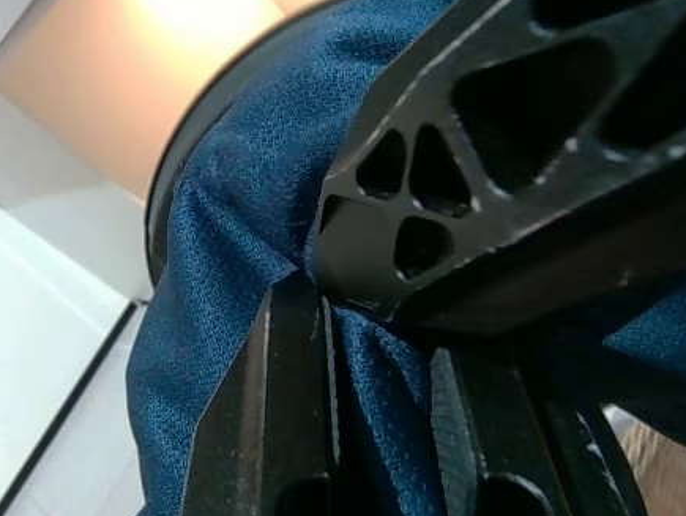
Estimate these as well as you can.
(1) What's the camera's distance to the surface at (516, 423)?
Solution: ~7.7 cm
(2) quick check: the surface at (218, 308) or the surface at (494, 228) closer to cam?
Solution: The surface at (494, 228)
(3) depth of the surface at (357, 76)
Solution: ~9.4 cm
